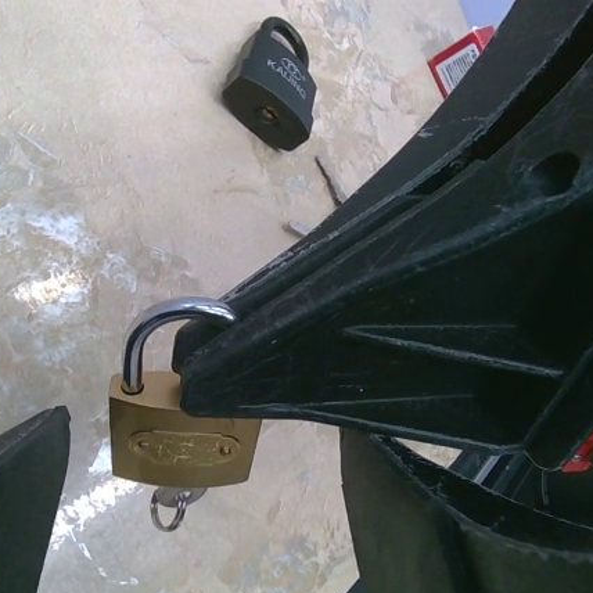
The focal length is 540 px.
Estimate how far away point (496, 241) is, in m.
0.097
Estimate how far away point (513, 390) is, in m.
0.120
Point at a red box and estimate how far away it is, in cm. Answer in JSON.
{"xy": [452, 63], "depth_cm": 48.0}
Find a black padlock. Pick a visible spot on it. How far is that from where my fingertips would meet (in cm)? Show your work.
Where the fingertips would meet: pixel (202, 426), depth ≈ 14.8 cm
Black padlock: pixel (270, 86), depth ≈ 30.3 cm
Forward = object depth − fingertip depth = 30.3 − 14.8 = 15.5 cm
Right of the fingertips ≈ 3.0 cm
Down from the fingertips ≈ -16.5 cm
Total distance = √(forward² + right² + down²) = √(15.5² + 3.0² + (-16.5)²) = 22.8 cm
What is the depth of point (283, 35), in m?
0.353
